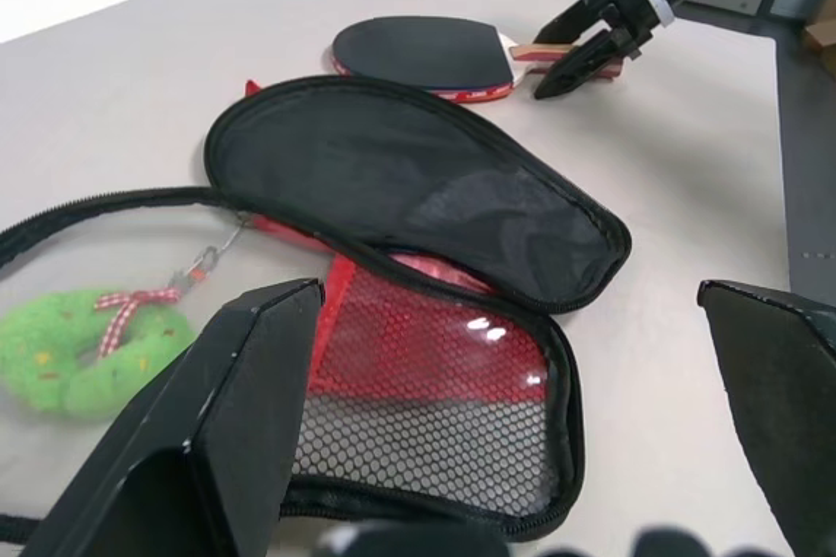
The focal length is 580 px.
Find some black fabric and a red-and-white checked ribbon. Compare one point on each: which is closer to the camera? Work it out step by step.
Black fabric: pixel (416, 50), depth ≈ 49.7 cm
Red-and-white checked ribbon: pixel (127, 301), depth ≈ 25.5 cm
Depths: 25.5 < 49.7
Closer to the camera: red-and-white checked ribbon
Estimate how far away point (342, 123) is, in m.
0.389
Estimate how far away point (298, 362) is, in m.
0.090
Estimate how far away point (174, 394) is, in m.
0.063
